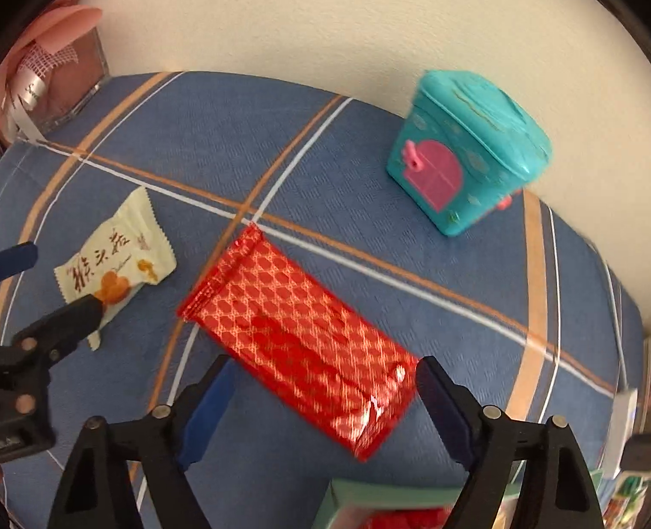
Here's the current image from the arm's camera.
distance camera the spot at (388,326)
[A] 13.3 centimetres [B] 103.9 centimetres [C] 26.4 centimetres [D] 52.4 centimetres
A
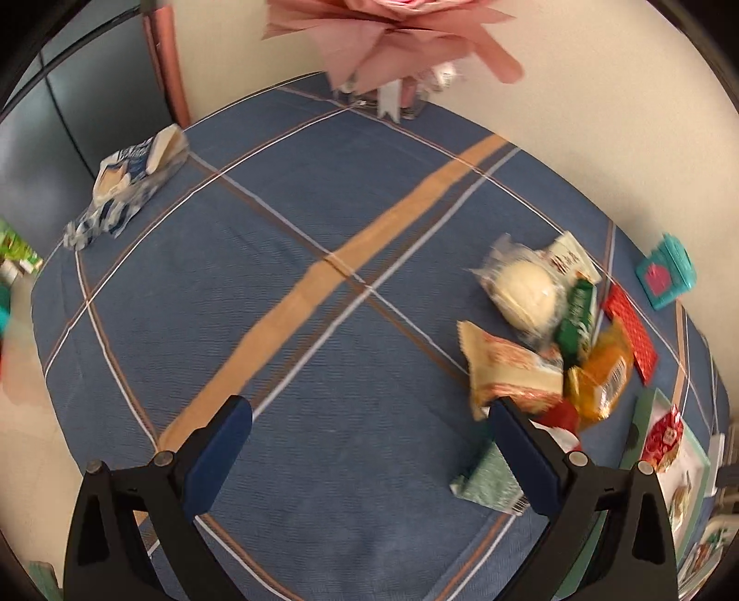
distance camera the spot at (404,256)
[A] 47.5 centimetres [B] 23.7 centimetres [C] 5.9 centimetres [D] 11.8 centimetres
B
